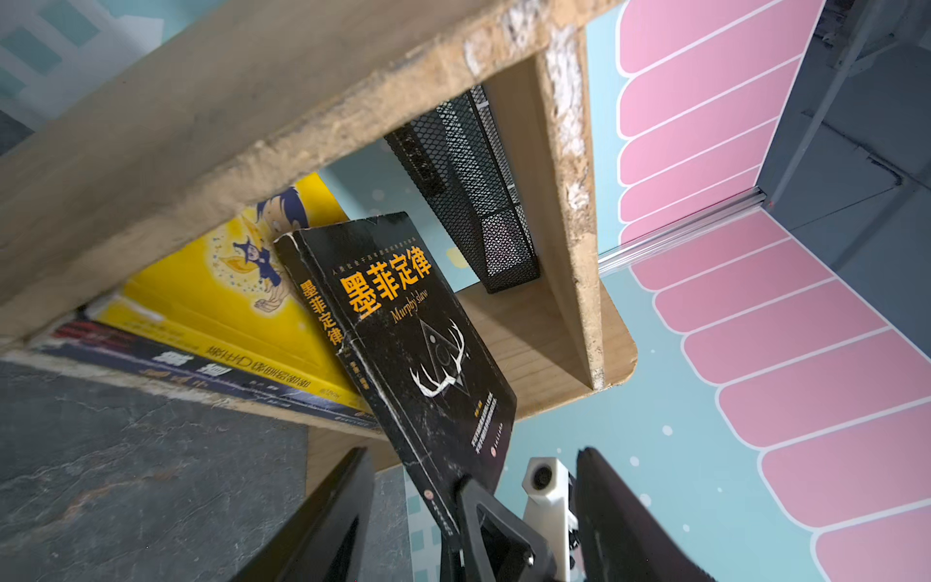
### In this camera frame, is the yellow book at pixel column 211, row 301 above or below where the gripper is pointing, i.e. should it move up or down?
up

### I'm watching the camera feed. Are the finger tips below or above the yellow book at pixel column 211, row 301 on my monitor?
below

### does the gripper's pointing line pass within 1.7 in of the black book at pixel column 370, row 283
nope

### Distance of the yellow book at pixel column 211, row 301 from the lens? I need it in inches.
5.8

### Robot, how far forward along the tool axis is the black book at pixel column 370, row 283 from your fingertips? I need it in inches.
5.5

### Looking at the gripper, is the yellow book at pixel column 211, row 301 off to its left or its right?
left

